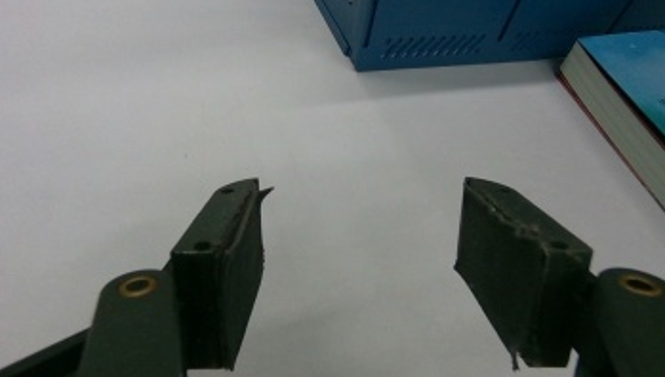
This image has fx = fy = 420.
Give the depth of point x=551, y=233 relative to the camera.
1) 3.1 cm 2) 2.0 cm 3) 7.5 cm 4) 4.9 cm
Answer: 3
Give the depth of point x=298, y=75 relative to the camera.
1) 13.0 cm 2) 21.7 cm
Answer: 2
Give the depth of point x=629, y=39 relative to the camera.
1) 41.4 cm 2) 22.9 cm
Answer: 2
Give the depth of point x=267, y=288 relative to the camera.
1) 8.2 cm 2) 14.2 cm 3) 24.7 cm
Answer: 2
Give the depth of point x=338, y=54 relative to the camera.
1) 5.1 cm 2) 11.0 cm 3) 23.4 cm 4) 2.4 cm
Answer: 3
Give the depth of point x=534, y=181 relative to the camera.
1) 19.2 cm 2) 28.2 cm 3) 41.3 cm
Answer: 1
